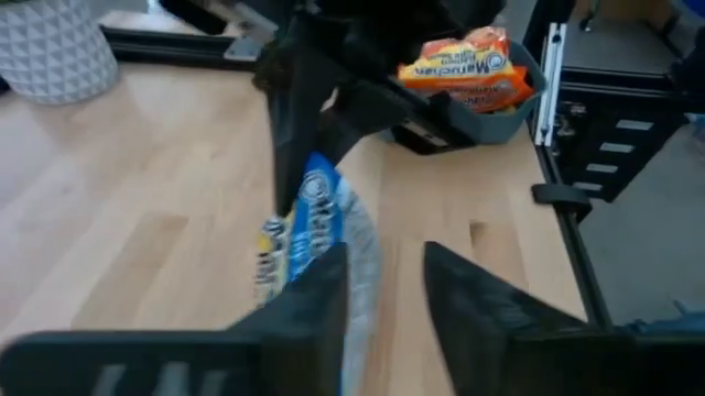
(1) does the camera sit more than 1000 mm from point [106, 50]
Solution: No
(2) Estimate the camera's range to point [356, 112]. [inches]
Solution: About 7.2 in
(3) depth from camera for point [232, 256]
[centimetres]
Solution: About 32.7 cm
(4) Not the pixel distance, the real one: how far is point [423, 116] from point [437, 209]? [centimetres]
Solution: About 18.3 cm
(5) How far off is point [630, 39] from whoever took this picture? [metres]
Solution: About 2.654 m
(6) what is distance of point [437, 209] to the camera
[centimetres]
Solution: About 37.1 cm
